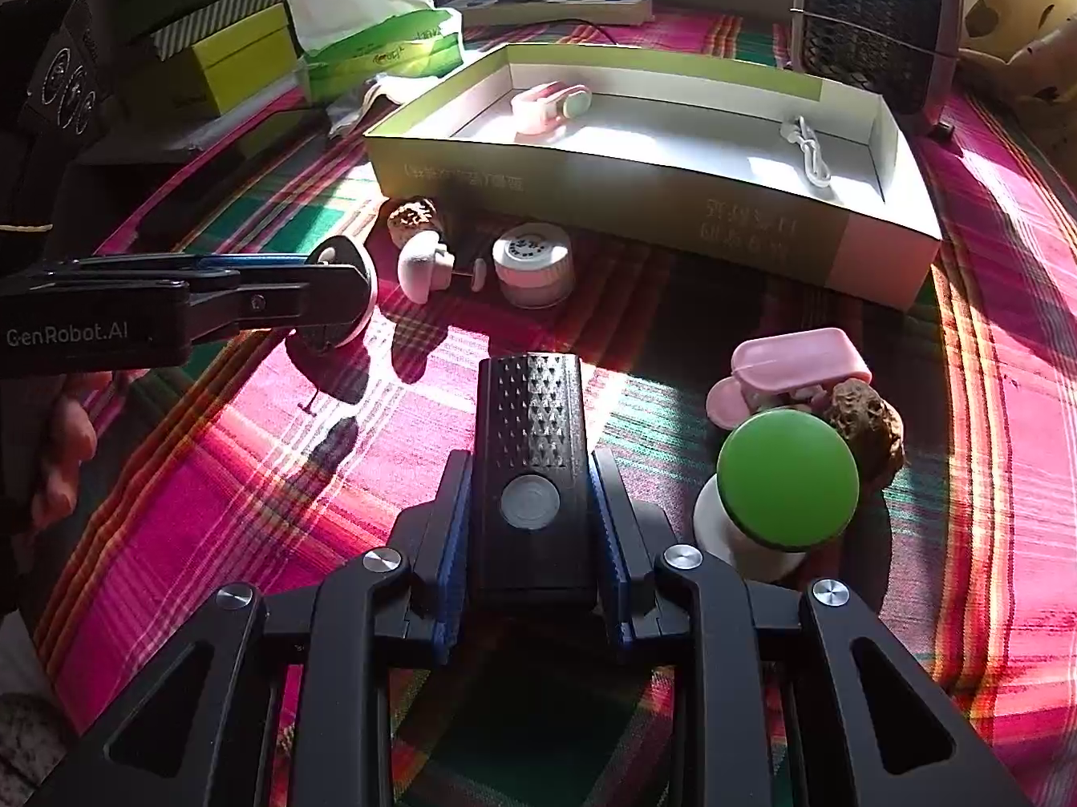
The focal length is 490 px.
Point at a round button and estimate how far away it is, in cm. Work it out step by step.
Location: (530, 501)
Edge pixels: (508, 523), (550, 481)
Span in the image = sqrt((550 - 508)**2 + (523 - 481)**2) = 59 px
Actual span ~ 1.3 cm
Distance = focal length * actual span / span in the image = 490 * 1.3 / 59 = 10.8 cm
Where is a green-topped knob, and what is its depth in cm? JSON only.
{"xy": [784, 477], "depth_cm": 9.0}
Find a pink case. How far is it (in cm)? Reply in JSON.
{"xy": [797, 360], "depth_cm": 11.6}
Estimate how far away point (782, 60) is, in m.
0.336
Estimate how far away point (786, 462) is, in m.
0.092
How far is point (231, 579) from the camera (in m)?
0.117
